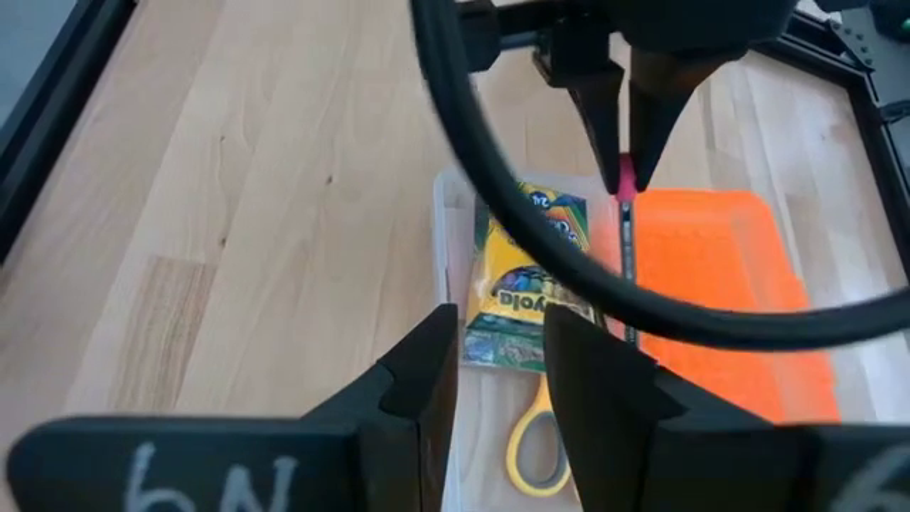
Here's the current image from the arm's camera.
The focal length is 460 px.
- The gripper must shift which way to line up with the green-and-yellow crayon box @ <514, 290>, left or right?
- Right!
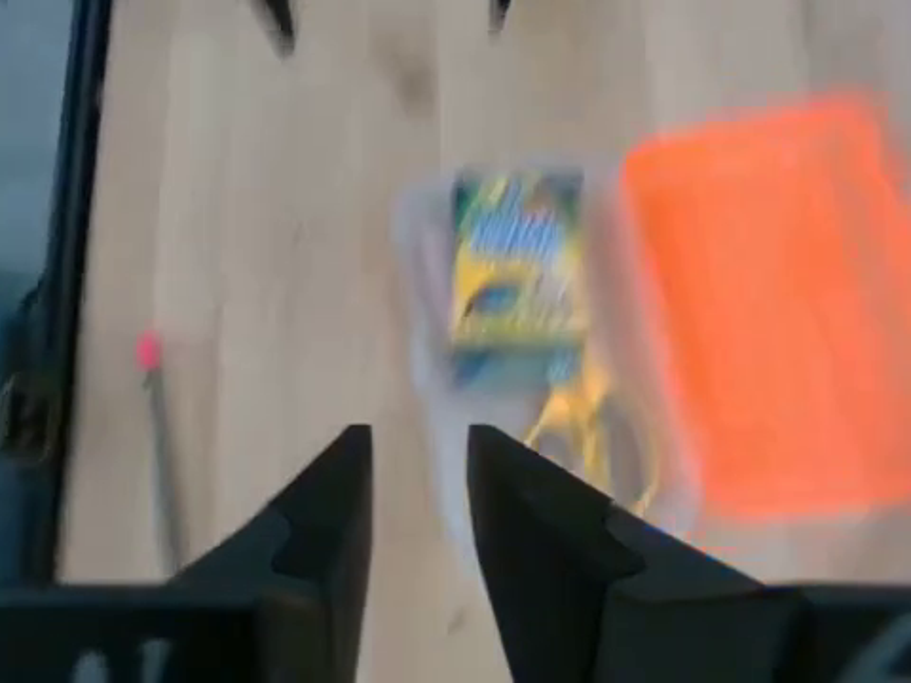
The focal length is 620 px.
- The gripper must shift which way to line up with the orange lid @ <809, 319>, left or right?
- Right!
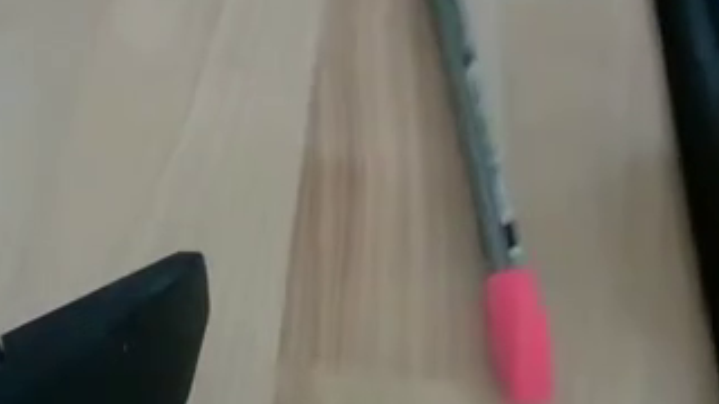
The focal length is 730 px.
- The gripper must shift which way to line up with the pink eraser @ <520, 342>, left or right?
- Right!
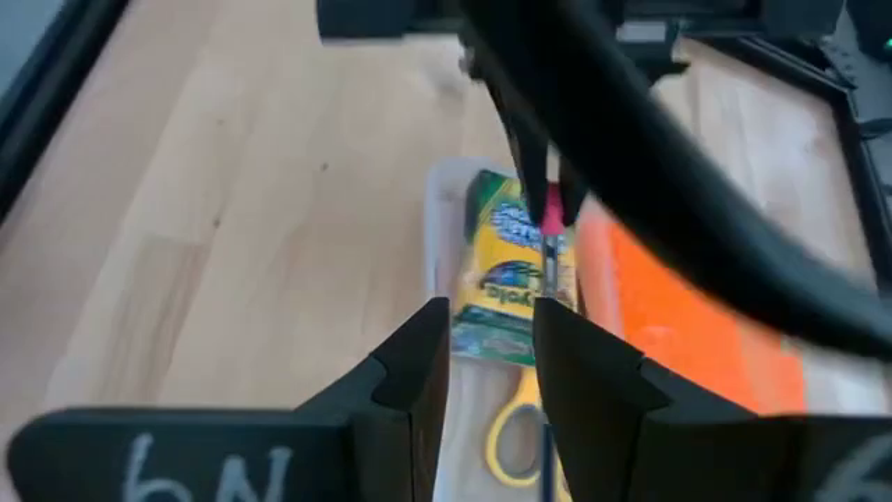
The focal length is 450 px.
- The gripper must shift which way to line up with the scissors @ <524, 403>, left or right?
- Right!
